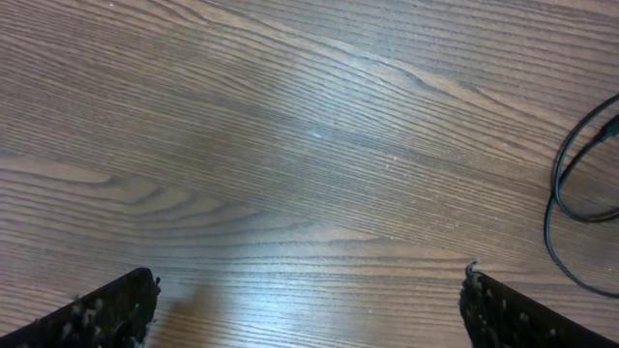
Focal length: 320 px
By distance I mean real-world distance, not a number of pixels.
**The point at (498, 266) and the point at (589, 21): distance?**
approximately 25.3 centimeters

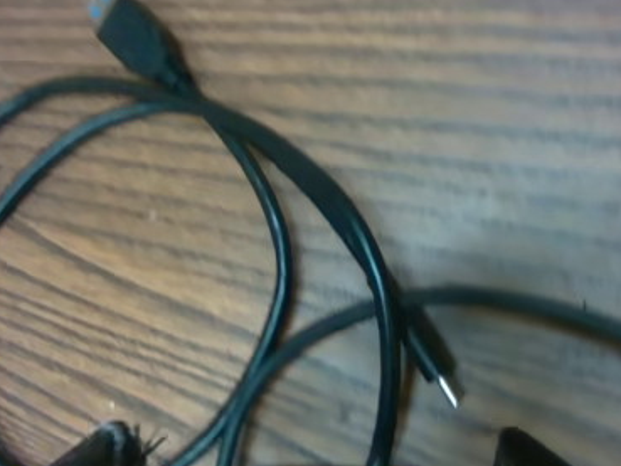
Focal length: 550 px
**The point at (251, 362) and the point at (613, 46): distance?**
approximately 12.2 centimeters

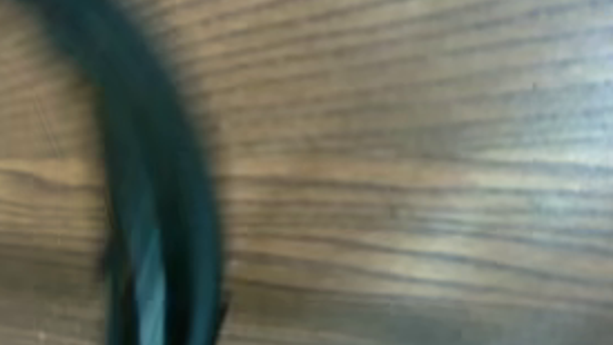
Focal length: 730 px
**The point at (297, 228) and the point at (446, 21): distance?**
approximately 9.4 centimeters

